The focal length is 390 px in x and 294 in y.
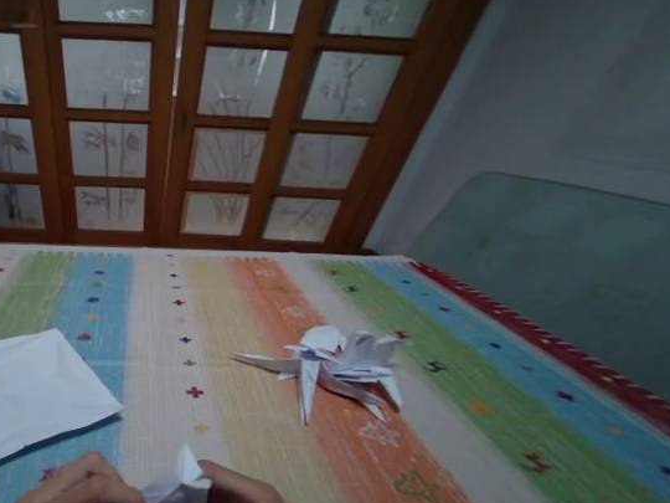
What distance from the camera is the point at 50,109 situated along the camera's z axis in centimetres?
161.3

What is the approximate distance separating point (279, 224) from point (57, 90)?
60.68 inches

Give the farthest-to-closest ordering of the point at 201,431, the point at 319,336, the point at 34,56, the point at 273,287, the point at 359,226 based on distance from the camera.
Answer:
the point at 359,226
the point at 34,56
the point at 273,287
the point at 319,336
the point at 201,431

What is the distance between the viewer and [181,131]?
77.21 inches

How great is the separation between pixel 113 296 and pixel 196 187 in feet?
5.84

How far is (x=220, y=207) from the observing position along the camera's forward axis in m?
2.37

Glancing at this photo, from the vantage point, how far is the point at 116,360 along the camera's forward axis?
0.43 metres

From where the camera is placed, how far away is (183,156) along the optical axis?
2.05m

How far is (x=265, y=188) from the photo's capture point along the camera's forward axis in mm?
2368

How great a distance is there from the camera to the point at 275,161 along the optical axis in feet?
7.52

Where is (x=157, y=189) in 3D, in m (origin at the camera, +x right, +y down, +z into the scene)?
(-0.947, -0.501, 2.101)

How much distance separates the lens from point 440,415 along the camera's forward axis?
54.1 cm

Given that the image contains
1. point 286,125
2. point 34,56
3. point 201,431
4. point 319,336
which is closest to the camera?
point 201,431

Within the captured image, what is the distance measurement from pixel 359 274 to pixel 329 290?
0.14 metres

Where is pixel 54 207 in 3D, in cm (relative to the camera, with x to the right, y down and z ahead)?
(-154.2, -38.6, 190.5)

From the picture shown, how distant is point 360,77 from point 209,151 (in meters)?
0.79

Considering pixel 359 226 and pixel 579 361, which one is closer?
pixel 579 361

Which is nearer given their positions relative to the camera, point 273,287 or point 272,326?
point 272,326

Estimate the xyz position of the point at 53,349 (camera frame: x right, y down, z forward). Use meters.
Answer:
(-0.341, 0.166, 0.401)

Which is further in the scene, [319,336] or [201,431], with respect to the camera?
[319,336]

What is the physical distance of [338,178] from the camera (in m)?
2.50

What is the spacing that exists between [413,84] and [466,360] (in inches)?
77.12

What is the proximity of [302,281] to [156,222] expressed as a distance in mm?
1751
